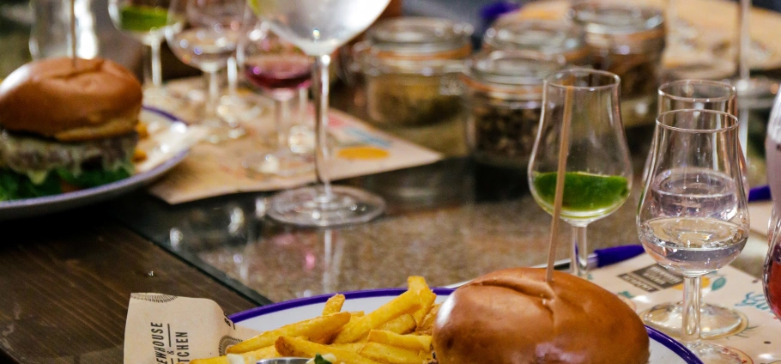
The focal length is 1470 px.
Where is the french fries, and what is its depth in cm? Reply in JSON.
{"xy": [294, 330], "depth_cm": 79.5}
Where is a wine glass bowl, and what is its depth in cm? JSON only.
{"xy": [583, 153], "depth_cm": 92.8}
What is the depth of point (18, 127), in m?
1.110
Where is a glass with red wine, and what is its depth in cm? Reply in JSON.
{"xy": [280, 87], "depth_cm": 128.3}
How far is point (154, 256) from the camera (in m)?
1.031
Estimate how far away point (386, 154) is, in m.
1.293
